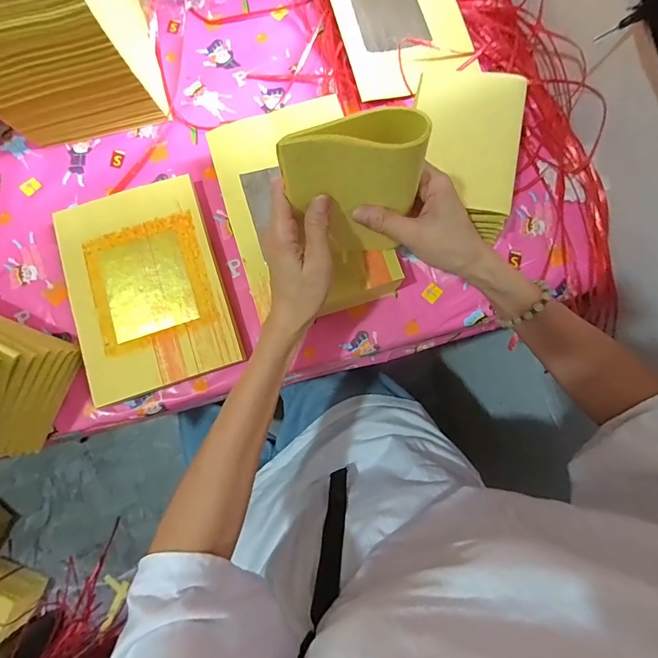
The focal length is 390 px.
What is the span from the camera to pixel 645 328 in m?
0.45

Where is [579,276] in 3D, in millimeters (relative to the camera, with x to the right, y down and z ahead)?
(289, -62, 454)

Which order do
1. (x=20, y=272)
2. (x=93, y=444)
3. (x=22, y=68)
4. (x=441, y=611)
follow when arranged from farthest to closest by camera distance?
(x=93, y=444)
(x=20, y=272)
(x=22, y=68)
(x=441, y=611)

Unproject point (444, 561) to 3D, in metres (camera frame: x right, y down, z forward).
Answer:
(0.078, 0.157, 0.277)

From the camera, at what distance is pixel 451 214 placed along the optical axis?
32.0 centimetres

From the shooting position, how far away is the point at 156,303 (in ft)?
1.38

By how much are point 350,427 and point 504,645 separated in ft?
1.16

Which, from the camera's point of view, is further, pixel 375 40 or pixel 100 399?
pixel 375 40

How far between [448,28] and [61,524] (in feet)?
4.79

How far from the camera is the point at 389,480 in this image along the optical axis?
49.3 cm

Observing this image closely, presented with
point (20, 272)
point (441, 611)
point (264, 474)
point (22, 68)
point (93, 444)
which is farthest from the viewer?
point (93, 444)

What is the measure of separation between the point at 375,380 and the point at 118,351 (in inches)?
13.98

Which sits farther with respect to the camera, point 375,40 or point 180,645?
point 375,40

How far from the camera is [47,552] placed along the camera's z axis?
1110 millimetres

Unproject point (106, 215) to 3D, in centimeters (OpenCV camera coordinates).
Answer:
(-25.5, -13.1, 43.0)

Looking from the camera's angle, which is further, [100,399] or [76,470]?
[76,470]

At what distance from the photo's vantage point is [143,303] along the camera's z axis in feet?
1.38

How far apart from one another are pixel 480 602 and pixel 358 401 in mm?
352

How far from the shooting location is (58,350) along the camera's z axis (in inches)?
15.59

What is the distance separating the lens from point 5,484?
1108mm

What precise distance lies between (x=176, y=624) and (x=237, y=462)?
0.10 m

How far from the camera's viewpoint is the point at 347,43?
465 millimetres

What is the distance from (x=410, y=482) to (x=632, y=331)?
0.32 m
